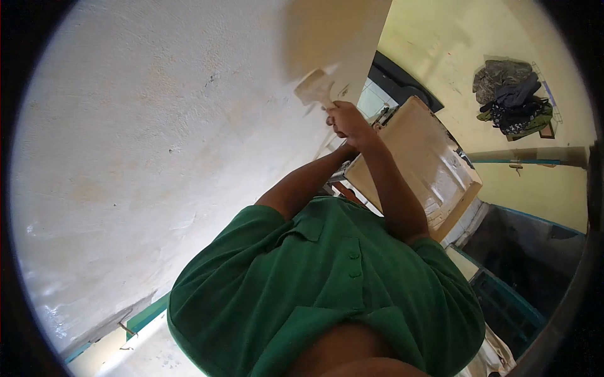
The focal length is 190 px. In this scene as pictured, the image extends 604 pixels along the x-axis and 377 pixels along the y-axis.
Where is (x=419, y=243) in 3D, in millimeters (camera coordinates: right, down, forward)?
(201, 95, 290)

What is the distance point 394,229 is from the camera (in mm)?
325

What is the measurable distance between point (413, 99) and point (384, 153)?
0.210 m

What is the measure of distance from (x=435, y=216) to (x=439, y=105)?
1.589 m

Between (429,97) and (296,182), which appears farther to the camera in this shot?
(429,97)

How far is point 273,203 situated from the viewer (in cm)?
37.7

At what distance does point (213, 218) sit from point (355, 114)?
0.653 metres

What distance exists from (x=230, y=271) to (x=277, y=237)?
0.288 ft

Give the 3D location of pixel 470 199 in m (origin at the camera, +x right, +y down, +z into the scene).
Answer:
(0.454, 0.028, 0.392)

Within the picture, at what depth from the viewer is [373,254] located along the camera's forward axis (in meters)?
0.231

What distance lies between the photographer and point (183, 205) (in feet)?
1.460

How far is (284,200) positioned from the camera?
1.275ft

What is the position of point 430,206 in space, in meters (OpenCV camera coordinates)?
(0.339, 0.046, 0.450)

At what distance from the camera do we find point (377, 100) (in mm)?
1823

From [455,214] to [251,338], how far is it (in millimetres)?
555

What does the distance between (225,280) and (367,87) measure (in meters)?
2.184

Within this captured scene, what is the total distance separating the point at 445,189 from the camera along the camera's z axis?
435 mm

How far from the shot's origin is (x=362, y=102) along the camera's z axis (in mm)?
1950

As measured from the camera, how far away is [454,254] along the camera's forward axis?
65.30 inches
